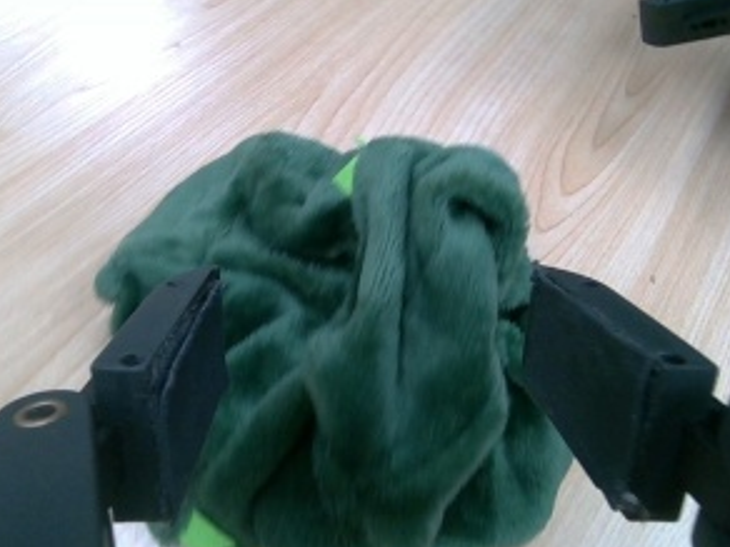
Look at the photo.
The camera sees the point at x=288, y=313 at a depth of 16.7 cm.
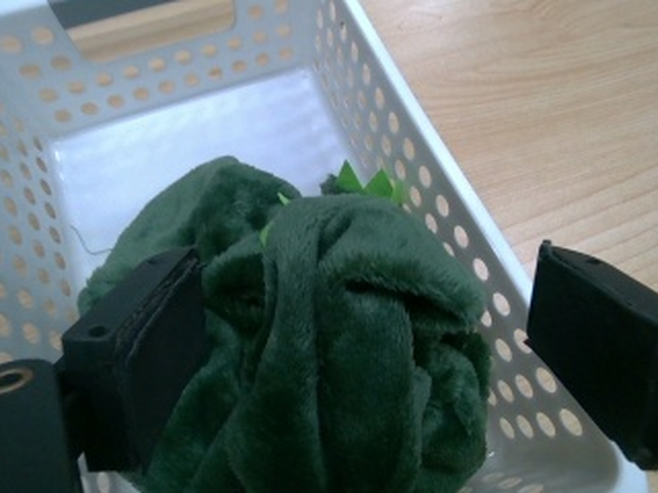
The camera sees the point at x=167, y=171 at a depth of 23.9 cm.
